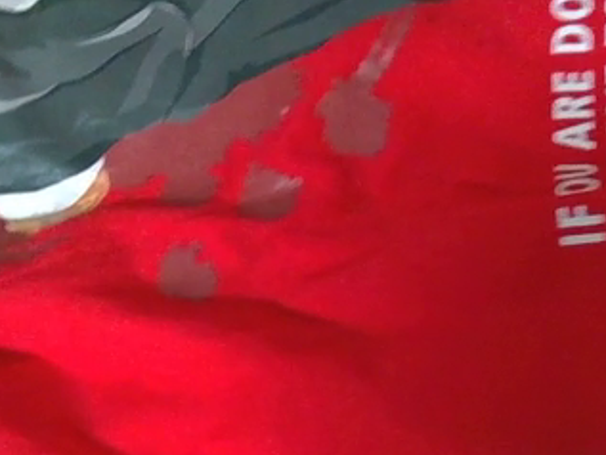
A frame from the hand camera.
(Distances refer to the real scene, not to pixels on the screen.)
<question>Let me check the distance from the point at (159, 150) to the point at (444, 194).</question>
<answer>Approx. 8.0cm</answer>
<question>Is the point at (528, 444) less than 8cm from the camera?</question>
<answer>Nope</answer>
<question>The point at (538, 230) and the point at (159, 150): which one is nearer to the camera?</question>
<answer>The point at (538, 230)</answer>
